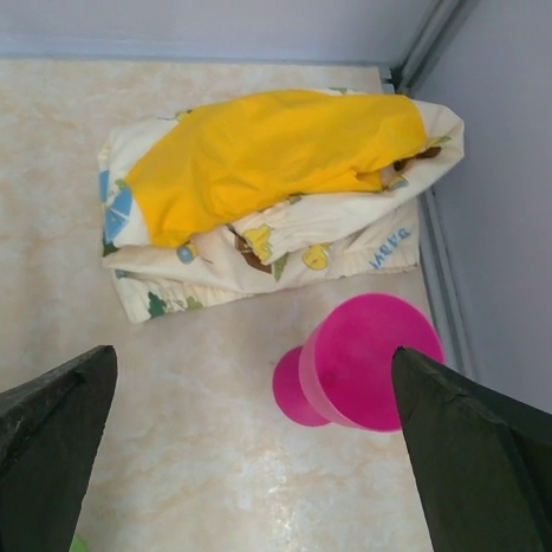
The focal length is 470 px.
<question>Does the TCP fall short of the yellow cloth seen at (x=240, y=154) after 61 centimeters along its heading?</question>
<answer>nope</answer>
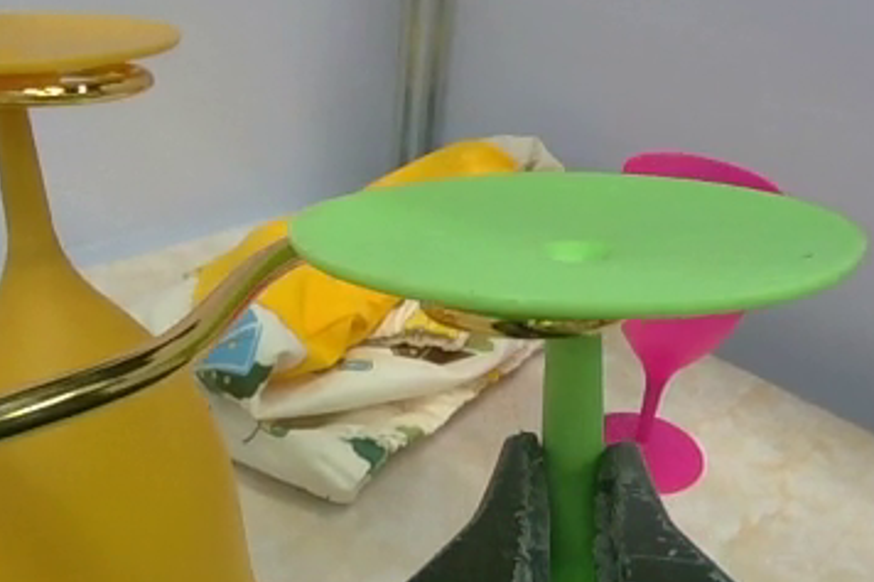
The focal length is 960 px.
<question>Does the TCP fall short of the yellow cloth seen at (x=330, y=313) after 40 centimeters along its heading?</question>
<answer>nope</answer>
